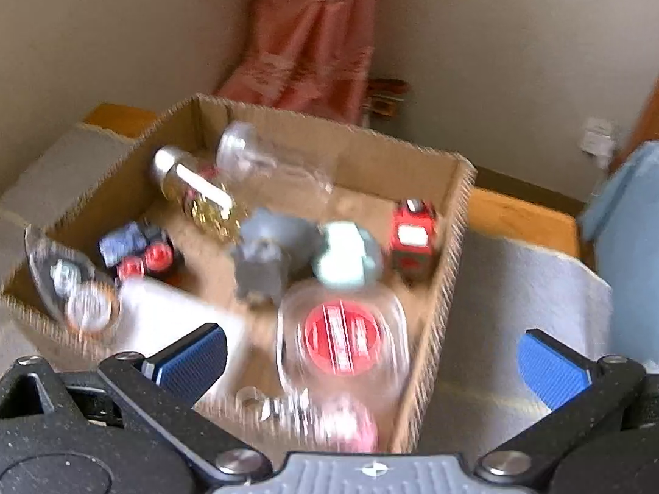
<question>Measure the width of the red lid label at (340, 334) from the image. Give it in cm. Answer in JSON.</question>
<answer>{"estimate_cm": 4.5}</answer>
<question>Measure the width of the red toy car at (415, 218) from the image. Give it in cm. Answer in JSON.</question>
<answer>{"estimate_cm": 3.0}</answer>
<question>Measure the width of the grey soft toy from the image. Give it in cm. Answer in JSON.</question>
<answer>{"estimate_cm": 4.7}</answer>
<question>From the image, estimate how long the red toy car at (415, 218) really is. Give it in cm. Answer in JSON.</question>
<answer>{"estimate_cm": 5.7}</answer>
